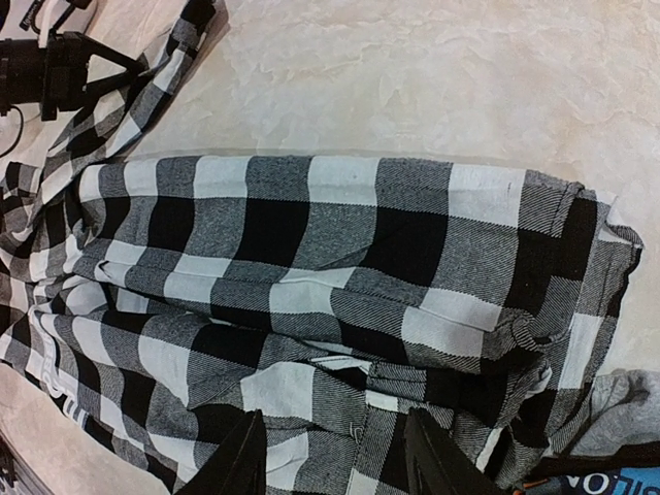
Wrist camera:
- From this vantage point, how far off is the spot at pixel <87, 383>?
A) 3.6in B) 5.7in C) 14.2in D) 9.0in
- D
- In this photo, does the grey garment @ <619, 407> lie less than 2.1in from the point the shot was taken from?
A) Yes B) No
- B
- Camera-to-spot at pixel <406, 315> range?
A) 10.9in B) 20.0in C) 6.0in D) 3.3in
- C
